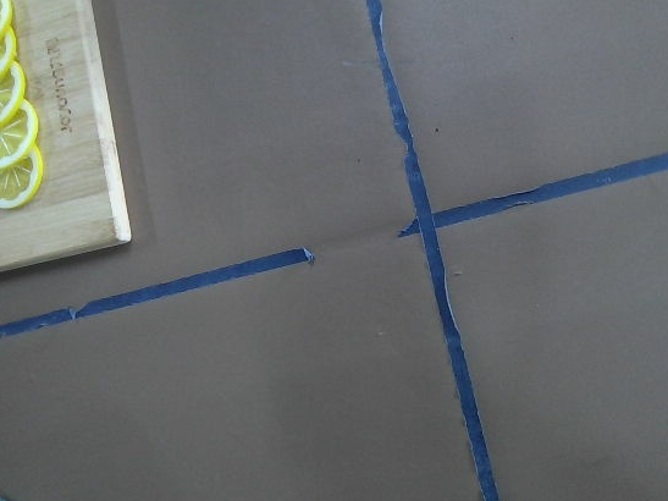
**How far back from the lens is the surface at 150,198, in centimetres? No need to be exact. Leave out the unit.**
41

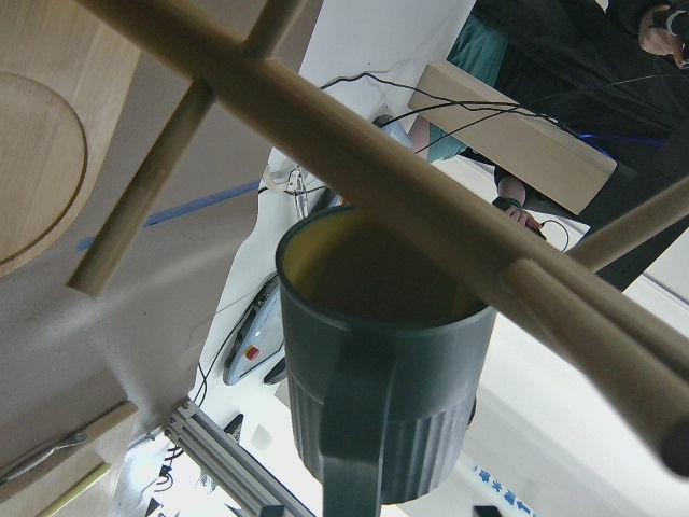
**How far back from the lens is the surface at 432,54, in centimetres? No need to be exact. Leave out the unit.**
95

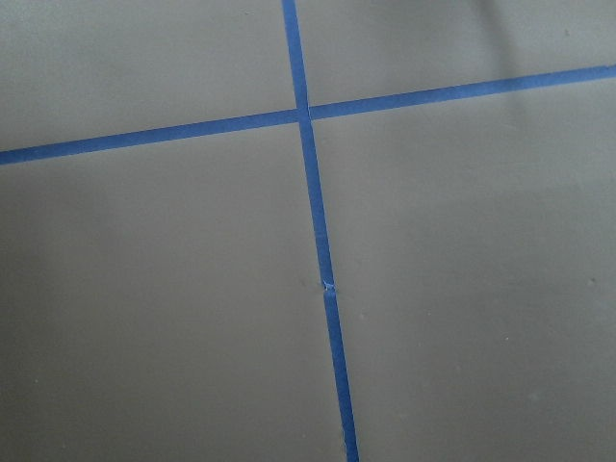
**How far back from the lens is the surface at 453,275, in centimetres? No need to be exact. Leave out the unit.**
35

